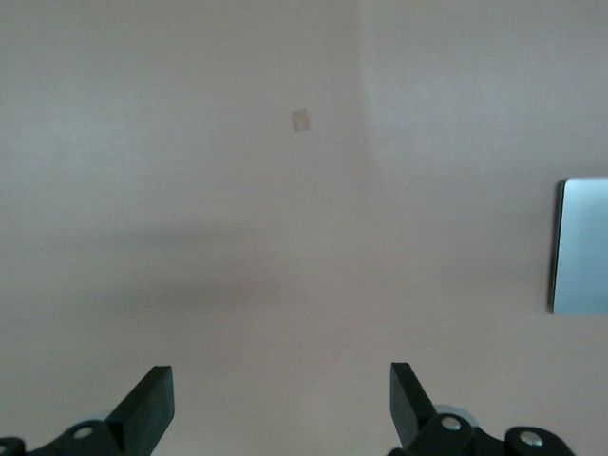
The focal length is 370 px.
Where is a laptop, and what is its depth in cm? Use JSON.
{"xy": [582, 245], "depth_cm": 55.0}
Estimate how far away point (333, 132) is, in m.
0.534
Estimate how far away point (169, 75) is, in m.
0.525
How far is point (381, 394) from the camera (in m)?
0.608
